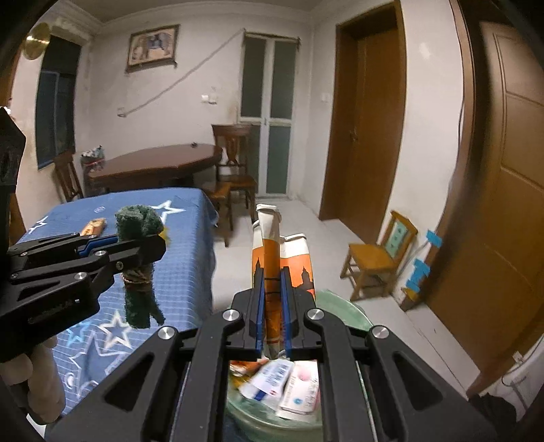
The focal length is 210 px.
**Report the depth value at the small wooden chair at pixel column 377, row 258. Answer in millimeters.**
1122 mm

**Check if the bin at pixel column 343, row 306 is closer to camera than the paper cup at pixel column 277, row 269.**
No

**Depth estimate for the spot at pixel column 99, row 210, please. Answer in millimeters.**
525 mm

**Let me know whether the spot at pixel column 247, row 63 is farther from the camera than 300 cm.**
No

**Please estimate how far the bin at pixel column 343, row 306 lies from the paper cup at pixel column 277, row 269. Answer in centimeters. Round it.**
24 cm

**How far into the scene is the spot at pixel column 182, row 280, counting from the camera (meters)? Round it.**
0.32 m

